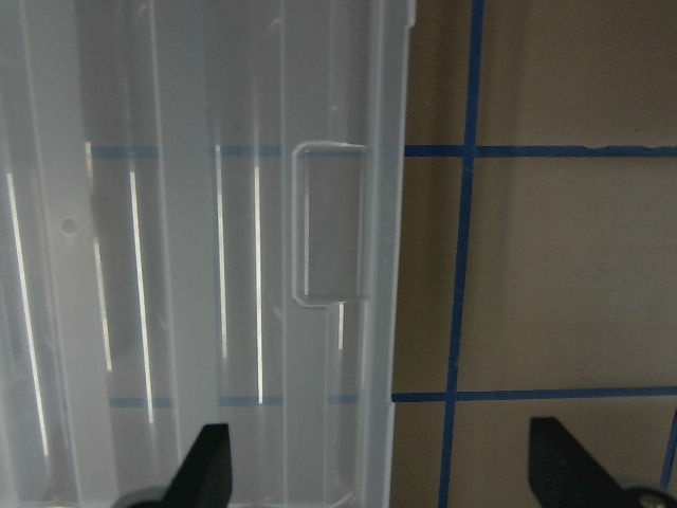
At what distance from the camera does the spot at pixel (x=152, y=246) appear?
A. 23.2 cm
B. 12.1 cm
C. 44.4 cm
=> C
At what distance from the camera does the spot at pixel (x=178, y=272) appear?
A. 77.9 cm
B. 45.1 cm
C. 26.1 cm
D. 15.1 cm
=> B
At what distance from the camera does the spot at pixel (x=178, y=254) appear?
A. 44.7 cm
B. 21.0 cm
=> A
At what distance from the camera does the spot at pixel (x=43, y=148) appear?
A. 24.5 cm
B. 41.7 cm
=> B
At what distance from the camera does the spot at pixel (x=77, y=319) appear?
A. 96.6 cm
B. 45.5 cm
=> B
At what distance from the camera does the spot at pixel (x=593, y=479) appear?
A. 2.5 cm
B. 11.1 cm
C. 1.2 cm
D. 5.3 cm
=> B
